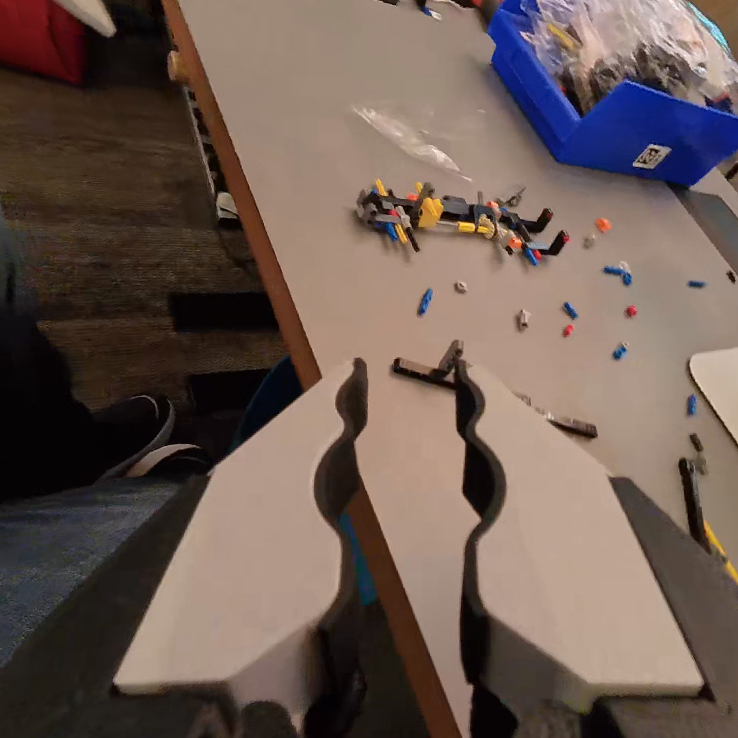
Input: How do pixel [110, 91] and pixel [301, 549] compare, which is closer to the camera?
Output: pixel [301, 549]
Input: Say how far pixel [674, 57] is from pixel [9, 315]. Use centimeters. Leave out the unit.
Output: 64.6
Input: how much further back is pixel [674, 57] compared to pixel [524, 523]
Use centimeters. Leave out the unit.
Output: 49.0
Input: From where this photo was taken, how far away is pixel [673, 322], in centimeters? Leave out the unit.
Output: 52.5
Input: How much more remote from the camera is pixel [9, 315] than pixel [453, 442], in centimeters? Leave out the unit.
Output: 6.2
